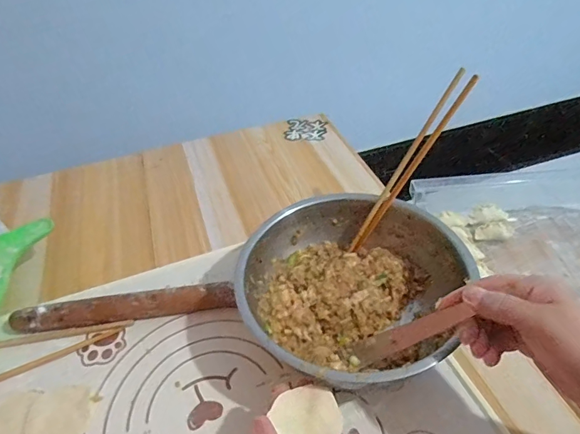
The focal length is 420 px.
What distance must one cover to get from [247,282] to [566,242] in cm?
52.5

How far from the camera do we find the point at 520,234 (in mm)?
667

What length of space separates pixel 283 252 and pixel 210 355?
140mm

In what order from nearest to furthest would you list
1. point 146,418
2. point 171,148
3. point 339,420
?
point 339,420, point 146,418, point 171,148

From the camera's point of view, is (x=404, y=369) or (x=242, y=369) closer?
(x=404, y=369)

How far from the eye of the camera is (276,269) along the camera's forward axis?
0.489 m

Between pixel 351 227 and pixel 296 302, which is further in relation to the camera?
pixel 351 227

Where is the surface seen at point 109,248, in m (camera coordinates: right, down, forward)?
(-0.244, 0.043, 0.572)

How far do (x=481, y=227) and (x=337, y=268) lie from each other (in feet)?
1.071

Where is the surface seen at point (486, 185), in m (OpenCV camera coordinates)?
(0.381, -0.061, 0.818)

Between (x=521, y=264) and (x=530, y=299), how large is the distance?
35.5 centimetres

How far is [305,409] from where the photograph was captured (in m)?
0.336

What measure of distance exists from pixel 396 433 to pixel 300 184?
14.97 inches

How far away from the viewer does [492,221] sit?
0.685 metres

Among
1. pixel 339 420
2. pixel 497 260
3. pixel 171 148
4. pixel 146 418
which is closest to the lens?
pixel 339 420

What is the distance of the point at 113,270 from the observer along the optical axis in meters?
0.540

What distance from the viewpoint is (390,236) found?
50.4cm

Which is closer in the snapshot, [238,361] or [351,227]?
[238,361]

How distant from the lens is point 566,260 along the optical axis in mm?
626

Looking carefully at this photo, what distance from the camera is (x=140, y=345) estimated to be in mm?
456

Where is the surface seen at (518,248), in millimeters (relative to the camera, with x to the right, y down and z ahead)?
(347, 48, 642)

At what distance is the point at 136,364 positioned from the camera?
43.9 cm

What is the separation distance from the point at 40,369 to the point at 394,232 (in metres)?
0.414
